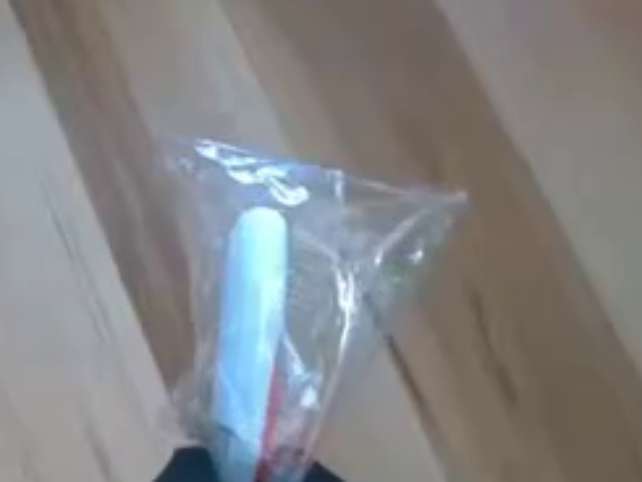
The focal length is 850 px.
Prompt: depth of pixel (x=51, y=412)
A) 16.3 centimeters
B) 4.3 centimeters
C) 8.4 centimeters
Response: A

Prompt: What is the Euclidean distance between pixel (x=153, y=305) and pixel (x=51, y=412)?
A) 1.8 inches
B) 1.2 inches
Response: B

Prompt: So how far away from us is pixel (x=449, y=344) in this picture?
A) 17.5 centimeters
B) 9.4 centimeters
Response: A

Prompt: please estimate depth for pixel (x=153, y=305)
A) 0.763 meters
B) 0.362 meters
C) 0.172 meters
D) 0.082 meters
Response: C

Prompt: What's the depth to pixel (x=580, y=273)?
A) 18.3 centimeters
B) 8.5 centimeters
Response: A

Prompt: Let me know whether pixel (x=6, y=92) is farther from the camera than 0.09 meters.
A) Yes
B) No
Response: A

